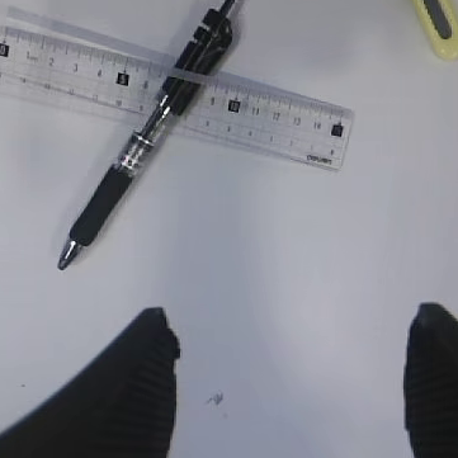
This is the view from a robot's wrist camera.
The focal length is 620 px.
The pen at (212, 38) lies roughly 18.8cm from the fingertips.
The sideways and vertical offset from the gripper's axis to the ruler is 10.1cm left and 1.1cm up.
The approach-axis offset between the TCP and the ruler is 17.2cm.
